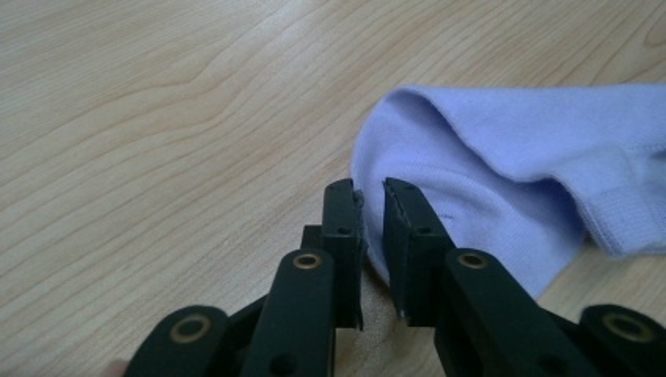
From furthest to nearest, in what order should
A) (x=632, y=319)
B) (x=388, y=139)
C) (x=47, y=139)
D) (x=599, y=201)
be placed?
(x=47, y=139), (x=388, y=139), (x=599, y=201), (x=632, y=319)

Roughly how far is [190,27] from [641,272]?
0.667 ft

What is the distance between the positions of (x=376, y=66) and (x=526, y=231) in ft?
0.303

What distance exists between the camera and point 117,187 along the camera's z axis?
0.406 feet

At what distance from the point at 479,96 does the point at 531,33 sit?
2.85 inches

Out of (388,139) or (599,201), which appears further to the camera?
(388,139)

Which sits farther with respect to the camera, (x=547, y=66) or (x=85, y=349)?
(x=547, y=66)

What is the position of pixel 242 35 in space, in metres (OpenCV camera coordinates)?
(-0.043, -0.073, 0.160)

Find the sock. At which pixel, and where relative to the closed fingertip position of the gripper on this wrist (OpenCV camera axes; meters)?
[509, 157], offset (0.049, -0.005, -0.004)

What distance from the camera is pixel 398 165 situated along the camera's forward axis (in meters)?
0.108

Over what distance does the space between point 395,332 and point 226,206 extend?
0.069 metres

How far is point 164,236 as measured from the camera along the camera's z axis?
4.52 inches

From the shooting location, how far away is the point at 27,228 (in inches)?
4.61

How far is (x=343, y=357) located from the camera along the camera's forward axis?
97mm

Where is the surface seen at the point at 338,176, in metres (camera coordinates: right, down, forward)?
(0.002, -0.004, 0.116)

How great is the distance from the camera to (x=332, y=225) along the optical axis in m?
0.076

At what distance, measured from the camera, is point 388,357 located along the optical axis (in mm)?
97

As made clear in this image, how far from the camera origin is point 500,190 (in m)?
0.100
